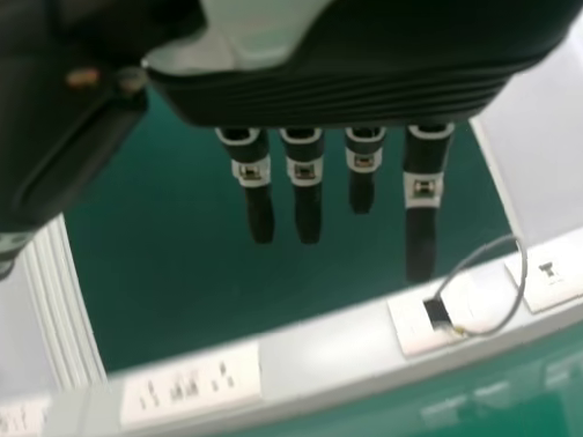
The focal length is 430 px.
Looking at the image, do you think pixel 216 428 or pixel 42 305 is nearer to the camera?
pixel 216 428

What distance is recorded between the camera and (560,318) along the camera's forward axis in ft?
1.42

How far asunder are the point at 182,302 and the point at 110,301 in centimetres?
12.5

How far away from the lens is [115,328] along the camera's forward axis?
0.64m

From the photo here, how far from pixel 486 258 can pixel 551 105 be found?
0.24 meters

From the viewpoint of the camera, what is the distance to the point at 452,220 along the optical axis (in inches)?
21.54

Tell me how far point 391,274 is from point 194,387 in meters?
0.30

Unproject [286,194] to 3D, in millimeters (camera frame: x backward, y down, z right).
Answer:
(-592, -33, -8)

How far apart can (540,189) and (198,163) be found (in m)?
0.48

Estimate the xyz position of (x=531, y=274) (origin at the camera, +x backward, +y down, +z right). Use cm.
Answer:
(-48.3, 6.7, 29.4)

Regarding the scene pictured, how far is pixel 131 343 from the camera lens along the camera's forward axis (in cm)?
63.6

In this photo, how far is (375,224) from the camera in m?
0.57

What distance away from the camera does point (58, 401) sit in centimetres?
62.5

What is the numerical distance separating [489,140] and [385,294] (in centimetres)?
25.2

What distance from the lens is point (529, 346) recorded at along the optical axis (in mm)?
425

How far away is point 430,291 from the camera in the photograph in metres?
0.52

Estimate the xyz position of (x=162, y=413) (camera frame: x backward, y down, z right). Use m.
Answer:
(-0.522, 0.251, -0.171)

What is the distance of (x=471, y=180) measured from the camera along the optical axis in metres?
0.55

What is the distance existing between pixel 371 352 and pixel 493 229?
230 mm
